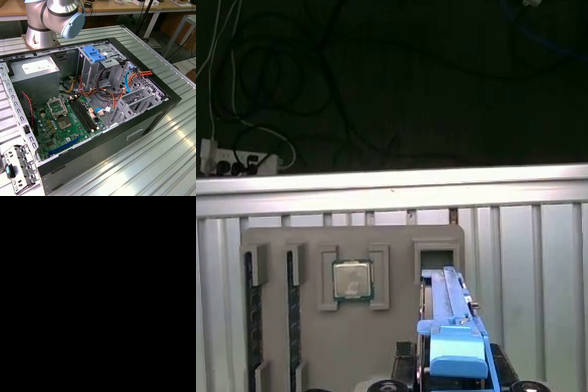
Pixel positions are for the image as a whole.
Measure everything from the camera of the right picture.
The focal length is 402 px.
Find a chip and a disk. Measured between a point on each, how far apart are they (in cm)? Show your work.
Chip: pixel (350, 280), depth ≈ 36.3 cm
Disk: pixel (451, 327), depth ≈ 14.7 cm
Difference in the image plane ≈ 8.3 cm
Depth difference = 36.3 - 14.7 = 21.6 cm
Total distance = √(difference in the image plane² + depth difference²) = √(8.3² + 21.6²) = 23.1 cm
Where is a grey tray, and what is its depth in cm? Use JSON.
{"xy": [349, 364], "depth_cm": 37.8}
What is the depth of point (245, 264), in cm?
34.8
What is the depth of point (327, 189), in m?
0.381
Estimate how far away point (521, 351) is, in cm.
38.9
